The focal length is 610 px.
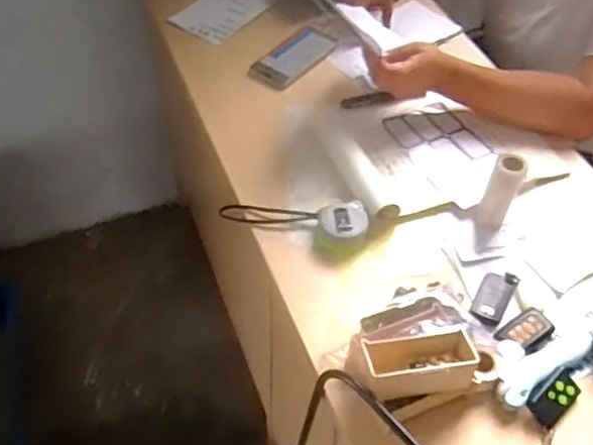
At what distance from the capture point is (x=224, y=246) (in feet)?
4.741

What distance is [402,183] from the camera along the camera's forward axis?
0.844 metres

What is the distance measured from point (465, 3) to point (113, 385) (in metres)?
1.339

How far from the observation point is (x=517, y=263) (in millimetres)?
781

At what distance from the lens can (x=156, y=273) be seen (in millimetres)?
1566

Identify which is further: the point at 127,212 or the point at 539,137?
the point at 127,212

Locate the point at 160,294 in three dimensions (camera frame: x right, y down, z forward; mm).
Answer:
(-347, 183, 1540)

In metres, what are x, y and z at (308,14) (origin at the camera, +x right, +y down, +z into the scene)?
(0.018, -0.359, 1.098)

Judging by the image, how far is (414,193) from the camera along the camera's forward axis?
0.833 m

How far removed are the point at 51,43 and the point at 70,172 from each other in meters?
0.377

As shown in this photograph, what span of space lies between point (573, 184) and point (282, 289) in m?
0.437

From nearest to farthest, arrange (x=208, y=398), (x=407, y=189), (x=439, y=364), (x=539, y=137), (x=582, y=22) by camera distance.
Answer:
(x=439, y=364)
(x=407, y=189)
(x=539, y=137)
(x=582, y=22)
(x=208, y=398)

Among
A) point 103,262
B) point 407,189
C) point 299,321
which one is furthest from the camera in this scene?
point 103,262

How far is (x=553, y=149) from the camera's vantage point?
930 millimetres

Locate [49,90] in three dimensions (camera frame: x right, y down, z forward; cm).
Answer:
(-55.0, -29.2, 136.4)

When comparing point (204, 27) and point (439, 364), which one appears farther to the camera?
point (204, 27)

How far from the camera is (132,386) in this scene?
4.642 ft

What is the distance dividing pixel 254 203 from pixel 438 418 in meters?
0.363

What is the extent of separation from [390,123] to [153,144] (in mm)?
798

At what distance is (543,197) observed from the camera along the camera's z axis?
2.805ft

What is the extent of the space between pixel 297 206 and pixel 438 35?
0.457 metres

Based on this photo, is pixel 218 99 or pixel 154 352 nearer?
pixel 218 99

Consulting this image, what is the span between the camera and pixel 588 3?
101.4 cm
